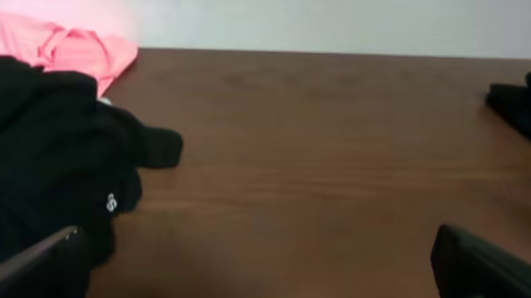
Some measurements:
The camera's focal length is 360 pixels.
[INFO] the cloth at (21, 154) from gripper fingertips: 246 mm
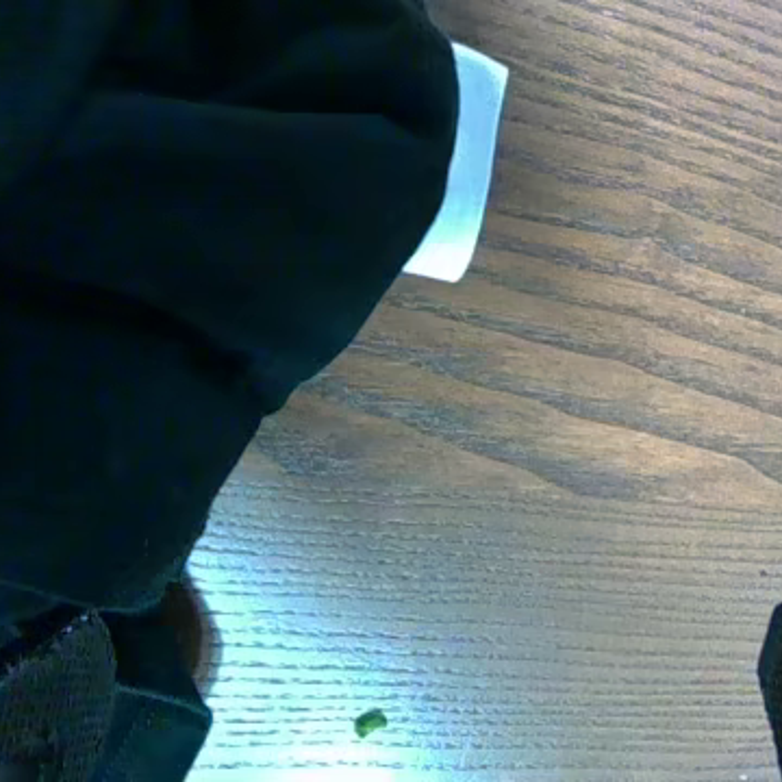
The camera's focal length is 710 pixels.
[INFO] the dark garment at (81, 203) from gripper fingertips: 89 mm
